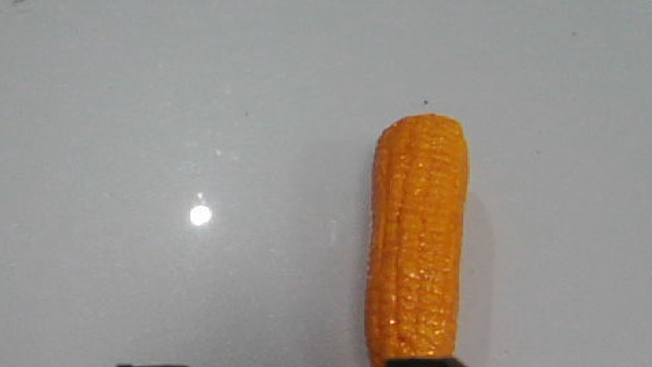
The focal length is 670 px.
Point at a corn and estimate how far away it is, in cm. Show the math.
Location: (421, 158)
Opposite edges: (370, 243), (460, 249)
Apparent span = √((460 − 370)² + (249 − 243)²) = 90 px
Actual span ≈ 3.7 cm
Depth = focal length × actual span / apparent span = 670 × 3.7 / 90 = 27.5 cm
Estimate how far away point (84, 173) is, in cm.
37.2
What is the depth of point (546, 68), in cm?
36.9
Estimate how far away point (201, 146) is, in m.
0.372
